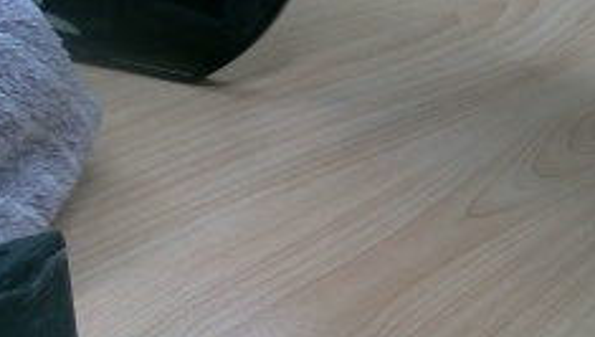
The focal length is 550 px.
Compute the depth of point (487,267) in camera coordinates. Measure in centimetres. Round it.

18 centimetres, roughly.

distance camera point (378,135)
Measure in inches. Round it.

I'd estimate 9 inches.

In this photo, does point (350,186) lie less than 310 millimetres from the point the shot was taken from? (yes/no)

yes

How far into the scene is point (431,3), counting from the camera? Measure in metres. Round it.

I'd estimate 0.37 metres.

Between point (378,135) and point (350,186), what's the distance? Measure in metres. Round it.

~0.04 metres

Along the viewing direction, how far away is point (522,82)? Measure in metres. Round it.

0.29 metres or so.

